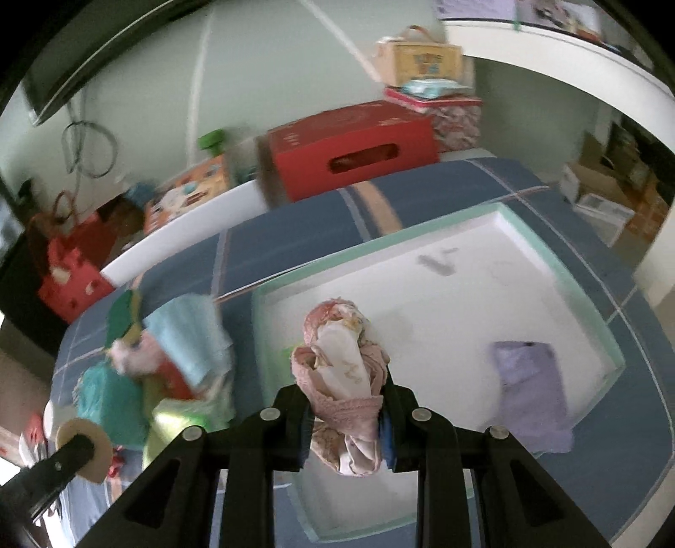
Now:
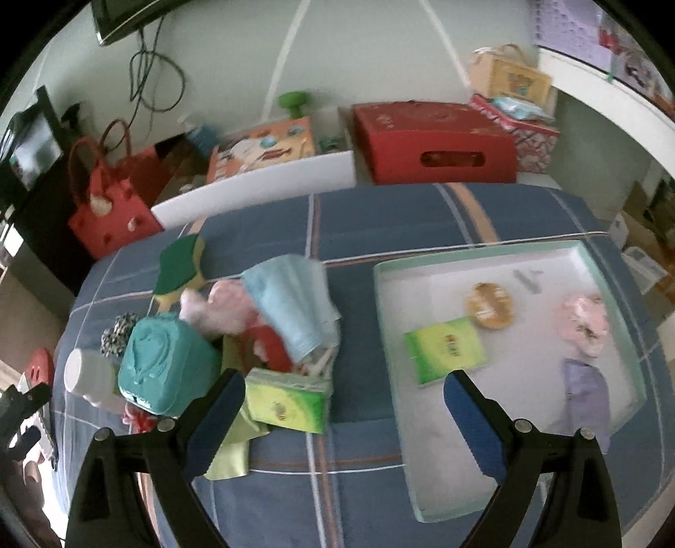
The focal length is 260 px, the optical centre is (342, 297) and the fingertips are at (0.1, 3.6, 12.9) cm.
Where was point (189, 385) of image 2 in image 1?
[122, 417]
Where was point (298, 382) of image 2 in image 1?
[191, 407]
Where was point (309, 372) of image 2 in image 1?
[208, 397]
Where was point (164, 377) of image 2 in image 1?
[99, 411]
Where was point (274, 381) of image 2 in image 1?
[173, 408]
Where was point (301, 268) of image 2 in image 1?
[193, 306]
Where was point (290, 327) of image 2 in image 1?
[182, 360]
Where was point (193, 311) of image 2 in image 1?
[121, 358]
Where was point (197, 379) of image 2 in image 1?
[128, 412]
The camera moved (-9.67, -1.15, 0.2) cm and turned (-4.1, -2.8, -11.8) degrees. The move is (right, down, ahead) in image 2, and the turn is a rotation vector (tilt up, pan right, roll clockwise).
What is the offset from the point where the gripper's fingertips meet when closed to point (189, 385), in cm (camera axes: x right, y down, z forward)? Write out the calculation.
Match in image 1: (122, 417)
Lens distortion: too large to triangulate
Depth by eye ≈ 16.9 cm
Right of the camera ≈ -11.9 cm
Down from the camera ≈ 6.8 cm
From the fingertips = (right, down, depth) - fingertips = (-11.9, 6.8, 16.9) - (0.1, 3.6, 12.9) = (-12.0, 3.2, 4.0) cm
Between the fingers? no
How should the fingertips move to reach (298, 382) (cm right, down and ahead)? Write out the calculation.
Match in image 1: (191, 407)
Lens distortion: too large to triangulate
Depth by eye ≈ 18.0 cm
Right of the camera ≈ -3.2 cm
Down from the camera ≈ 6.2 cm
From the fingertips = (right, down, depth) - fingertips = (-3.2, 6.2, 18.0) - (0.1, 3.6, 12.9) = (-3.3, 2.6, 5.1) cm
Between the fingers? no
